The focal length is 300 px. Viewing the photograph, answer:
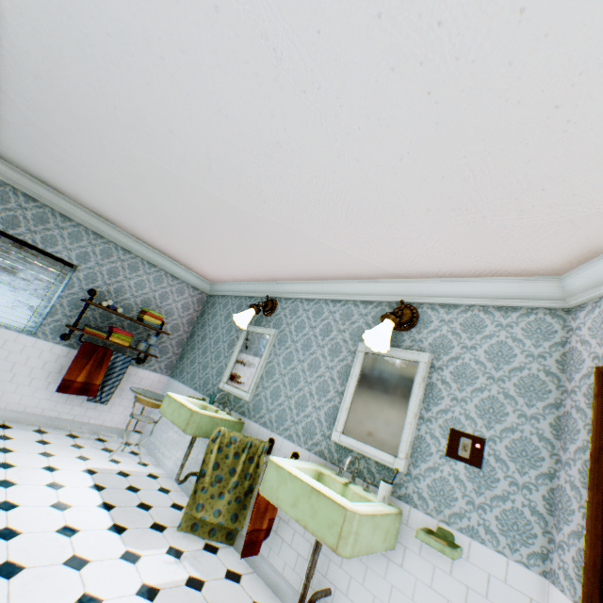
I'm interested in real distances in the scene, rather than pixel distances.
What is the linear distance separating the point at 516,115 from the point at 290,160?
1360 millimetres

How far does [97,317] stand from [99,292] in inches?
16.4

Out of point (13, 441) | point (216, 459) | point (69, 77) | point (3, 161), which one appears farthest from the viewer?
point (3, 161)

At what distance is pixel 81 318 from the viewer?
4.62 m

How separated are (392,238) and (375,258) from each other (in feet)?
1.43

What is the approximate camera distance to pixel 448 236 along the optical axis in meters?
2.38

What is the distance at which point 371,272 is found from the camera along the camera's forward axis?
340 centimetres

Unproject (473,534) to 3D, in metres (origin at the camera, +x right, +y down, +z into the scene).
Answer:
(1.18, 1.61, 2.08)

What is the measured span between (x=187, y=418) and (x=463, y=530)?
2.81 m

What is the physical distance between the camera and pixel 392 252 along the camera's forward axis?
287 centimetres

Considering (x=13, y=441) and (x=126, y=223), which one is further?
(x=126, y=223)

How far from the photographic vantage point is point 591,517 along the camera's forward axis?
157cm

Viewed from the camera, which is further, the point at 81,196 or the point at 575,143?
the point at 81,196

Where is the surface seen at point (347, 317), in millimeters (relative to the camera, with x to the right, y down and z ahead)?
(554, 189, 3658)

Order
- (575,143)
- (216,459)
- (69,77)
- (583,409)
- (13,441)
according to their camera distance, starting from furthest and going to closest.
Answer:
(13,441), (216,459), (69,77), (583,409), (575,143)

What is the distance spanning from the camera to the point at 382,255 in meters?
2.99

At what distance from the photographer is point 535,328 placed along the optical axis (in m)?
2.38

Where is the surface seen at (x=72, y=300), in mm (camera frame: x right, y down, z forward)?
(-3570, -22, 4691)

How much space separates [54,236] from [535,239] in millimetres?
5876

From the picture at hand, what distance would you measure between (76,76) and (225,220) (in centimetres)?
163

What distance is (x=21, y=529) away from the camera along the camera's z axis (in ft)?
7.77

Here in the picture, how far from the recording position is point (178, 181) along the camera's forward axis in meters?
3.02
